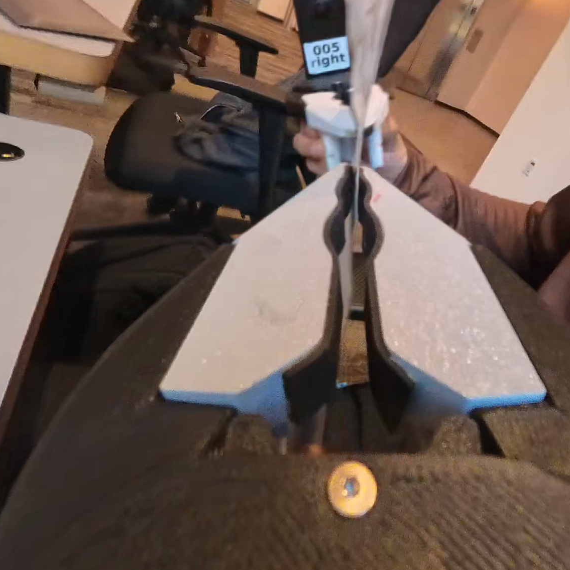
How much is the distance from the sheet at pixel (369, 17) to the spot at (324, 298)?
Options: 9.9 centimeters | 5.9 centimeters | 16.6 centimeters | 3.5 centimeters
9.9 centimeters
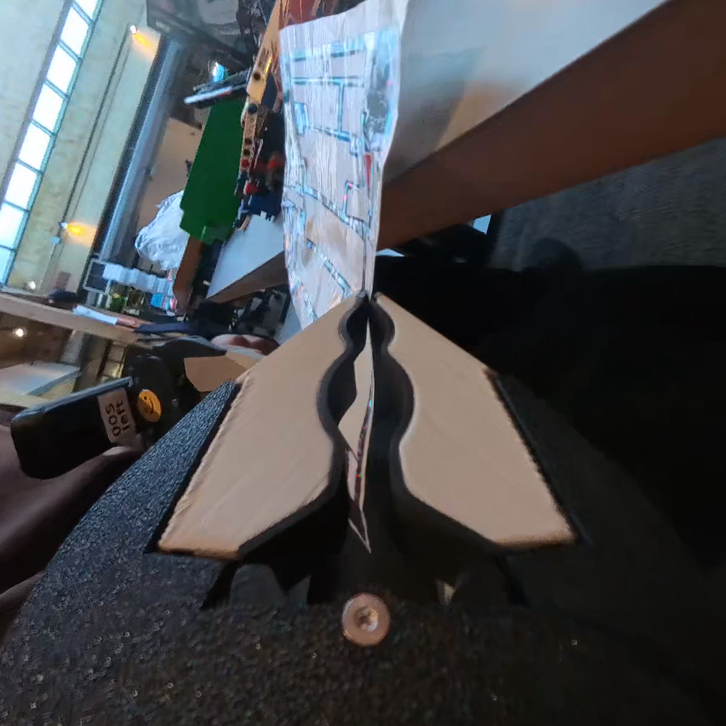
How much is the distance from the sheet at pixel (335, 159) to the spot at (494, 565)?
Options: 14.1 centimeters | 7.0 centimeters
14.1 centimeters
